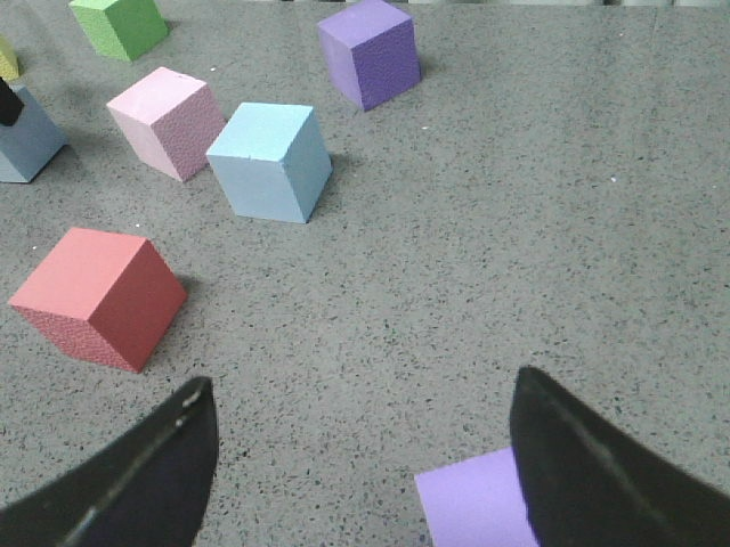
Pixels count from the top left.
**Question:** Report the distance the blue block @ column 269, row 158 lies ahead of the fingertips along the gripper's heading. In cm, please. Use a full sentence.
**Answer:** The forward offset of the blue block @ column 269, row 158 from the gripper's fingertips along the approach axis is 27.0 cm.

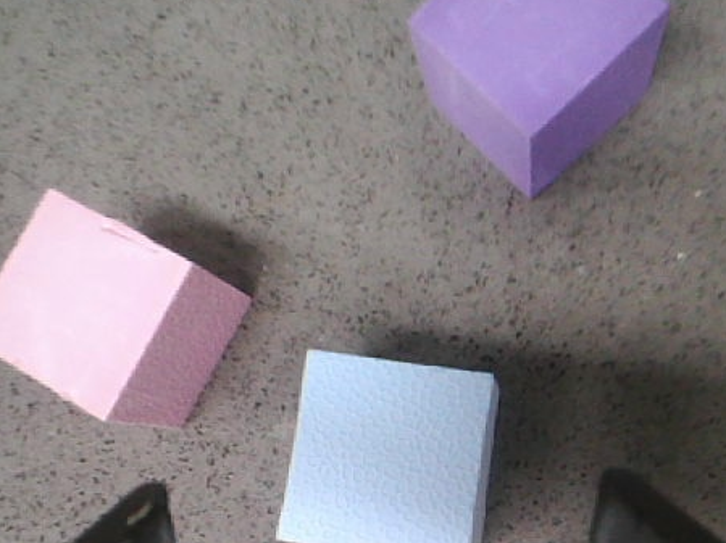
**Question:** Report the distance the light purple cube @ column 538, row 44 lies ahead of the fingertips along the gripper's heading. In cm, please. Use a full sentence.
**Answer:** The forward offset of the light purple cube @ column 538, row 44 from the gripper's fingertips along the approach axis is 17.3 cm.

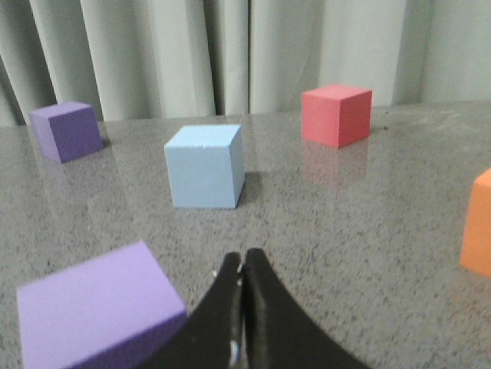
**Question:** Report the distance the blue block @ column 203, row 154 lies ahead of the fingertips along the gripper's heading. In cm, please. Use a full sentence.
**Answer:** The forward offset of the blue block @ column 203, row 154 from the gripper's fingertips along the approach axis is 21.8 cm.

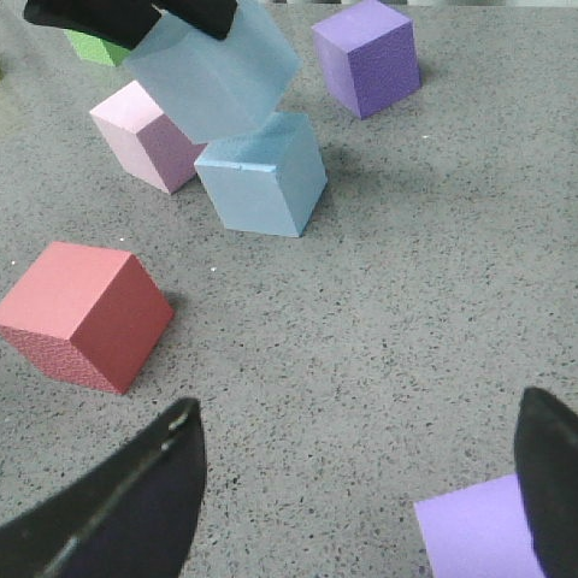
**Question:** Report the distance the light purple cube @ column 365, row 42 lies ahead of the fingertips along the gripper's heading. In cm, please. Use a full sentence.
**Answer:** The forward offset of the light purple cube @ column 365, row 42 from the gripper's fingertips along the approach axis is 38.3 cm.

